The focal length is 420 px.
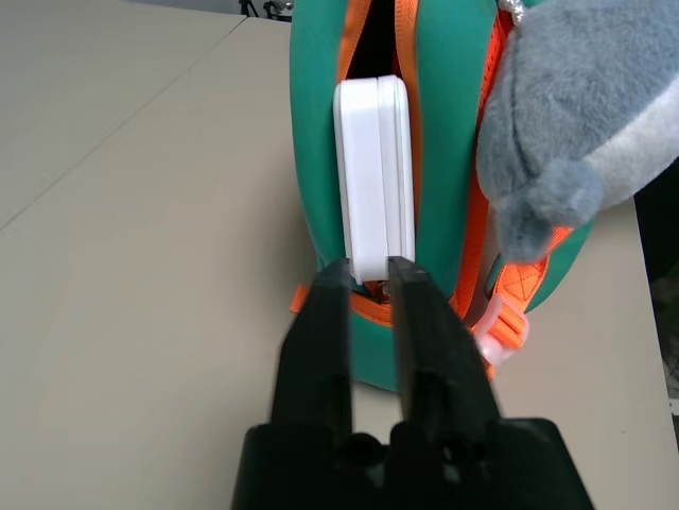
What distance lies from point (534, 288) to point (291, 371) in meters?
0.208

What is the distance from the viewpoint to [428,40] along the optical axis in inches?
6.40

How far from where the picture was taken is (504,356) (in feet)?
0.812

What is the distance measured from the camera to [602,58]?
5.32 inches

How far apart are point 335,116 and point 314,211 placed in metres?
0.046

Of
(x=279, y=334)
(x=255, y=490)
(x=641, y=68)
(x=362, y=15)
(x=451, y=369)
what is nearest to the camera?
(x=255, y=490)

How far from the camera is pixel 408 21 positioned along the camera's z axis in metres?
0.164

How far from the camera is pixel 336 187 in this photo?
0.648 ft

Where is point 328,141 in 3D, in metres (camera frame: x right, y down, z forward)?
(-0.005, -0.052, 0.190)

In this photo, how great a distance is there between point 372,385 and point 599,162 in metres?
0.195

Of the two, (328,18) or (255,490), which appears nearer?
(255,490)

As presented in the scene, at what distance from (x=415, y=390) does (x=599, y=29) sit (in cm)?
13.8

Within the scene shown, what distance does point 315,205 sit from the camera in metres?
0.199

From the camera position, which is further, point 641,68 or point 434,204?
point 434,204

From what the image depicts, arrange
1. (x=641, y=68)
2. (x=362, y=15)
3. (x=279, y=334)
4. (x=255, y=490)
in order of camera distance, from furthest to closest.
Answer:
(x=279, y=334)
(x=362, y=15)
(x=641, y=68)
(x=255, y=490)

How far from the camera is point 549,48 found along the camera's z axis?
146 millimetres

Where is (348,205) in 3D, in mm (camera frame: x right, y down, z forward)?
(4, -22, 183)

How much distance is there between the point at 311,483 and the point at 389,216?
13.8cm

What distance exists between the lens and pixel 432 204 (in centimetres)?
18.6

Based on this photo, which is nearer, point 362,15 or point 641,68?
point 641,68

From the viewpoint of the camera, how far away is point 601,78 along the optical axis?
5.23 inches

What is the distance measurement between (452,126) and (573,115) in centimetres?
4.6

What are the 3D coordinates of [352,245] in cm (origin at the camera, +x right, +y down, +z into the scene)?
(0.6, -0.5, 18.8)
